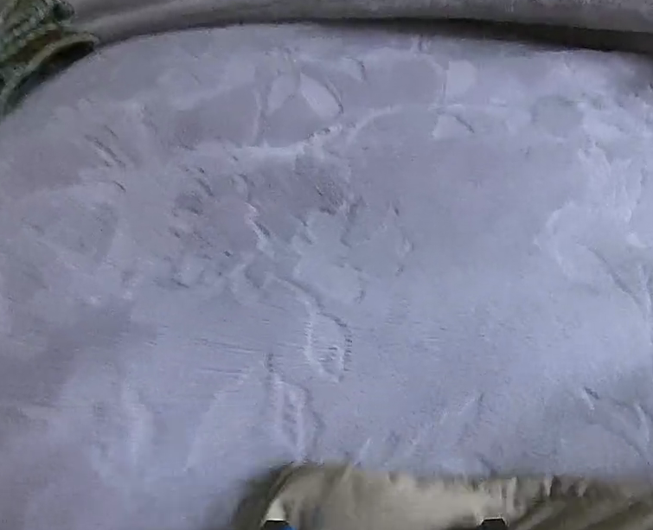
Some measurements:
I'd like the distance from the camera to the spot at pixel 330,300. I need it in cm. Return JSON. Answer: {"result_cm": 16.8}
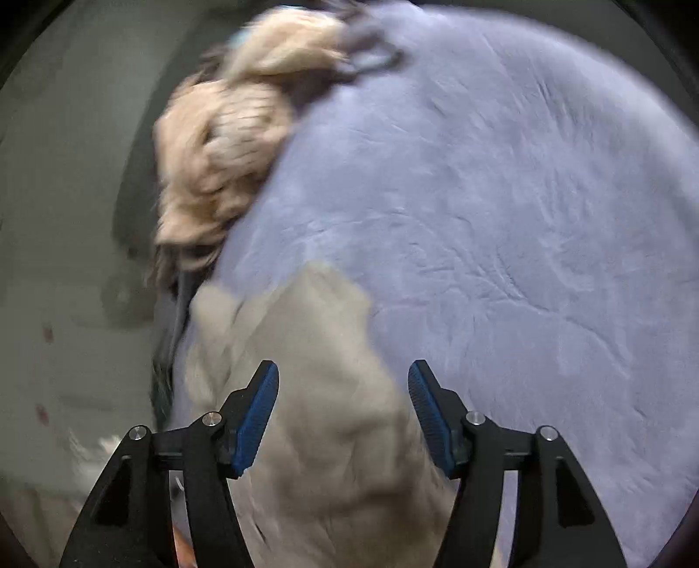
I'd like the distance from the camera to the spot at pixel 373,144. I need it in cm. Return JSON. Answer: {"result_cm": 20.0}
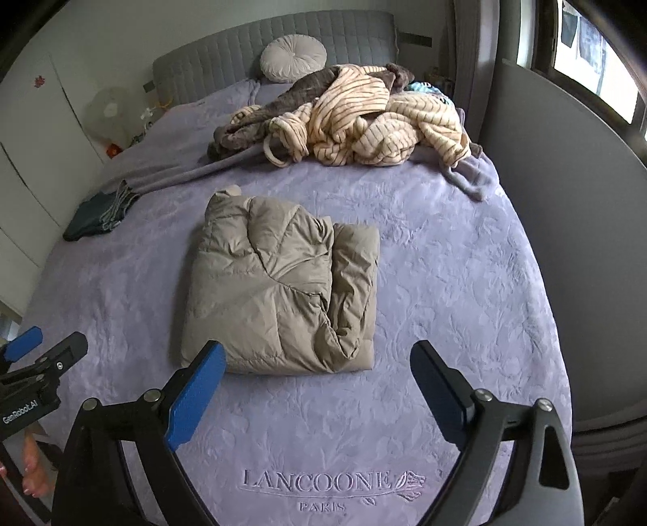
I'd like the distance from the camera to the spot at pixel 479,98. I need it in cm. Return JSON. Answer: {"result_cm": 84.9}
